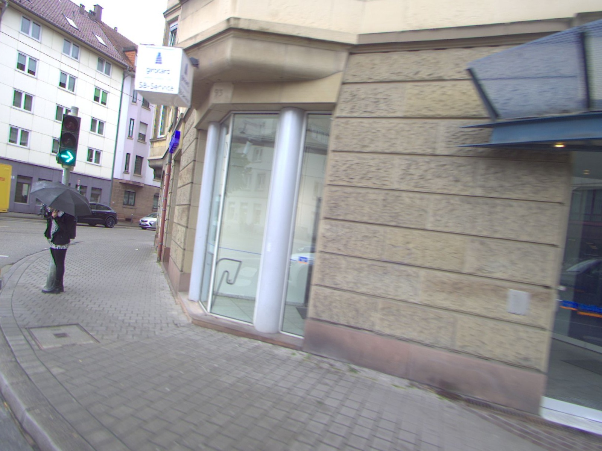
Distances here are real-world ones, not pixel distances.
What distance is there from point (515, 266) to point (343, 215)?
5.83 ft

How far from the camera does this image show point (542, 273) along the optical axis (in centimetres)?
363

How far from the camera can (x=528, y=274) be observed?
366 centimetres

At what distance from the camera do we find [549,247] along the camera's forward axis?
3657mm

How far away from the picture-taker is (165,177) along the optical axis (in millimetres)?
13575

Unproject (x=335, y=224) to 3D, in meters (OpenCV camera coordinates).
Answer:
(0.39, 0.00, 4.36)

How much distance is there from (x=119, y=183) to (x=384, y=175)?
36.7m

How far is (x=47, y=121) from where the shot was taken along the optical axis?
2855cm

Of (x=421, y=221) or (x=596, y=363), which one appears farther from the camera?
(x=596, y=363)

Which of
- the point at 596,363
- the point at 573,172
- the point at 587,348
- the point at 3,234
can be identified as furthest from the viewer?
the point at 3,234

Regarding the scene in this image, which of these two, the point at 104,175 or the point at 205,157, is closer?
the point at 205,157

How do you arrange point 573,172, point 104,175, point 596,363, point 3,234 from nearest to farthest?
point 573,172
point 596,363
point 3,234
point 104,175

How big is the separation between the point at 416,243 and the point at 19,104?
3301cm

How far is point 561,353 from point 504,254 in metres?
3.75

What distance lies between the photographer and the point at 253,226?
22.7ft

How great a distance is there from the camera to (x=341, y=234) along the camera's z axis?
4338 millimetres

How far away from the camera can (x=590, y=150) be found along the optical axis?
3458 millimetres

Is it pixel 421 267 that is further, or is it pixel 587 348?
pixel 587 348

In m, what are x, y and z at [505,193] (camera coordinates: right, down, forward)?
(2.01, -0.30, 3.78)

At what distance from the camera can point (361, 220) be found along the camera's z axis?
4233mm

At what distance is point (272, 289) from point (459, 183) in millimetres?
2466

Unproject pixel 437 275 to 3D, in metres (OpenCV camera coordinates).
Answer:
(1.42, 0.51, 3.96)

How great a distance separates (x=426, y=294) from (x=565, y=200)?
153 cm
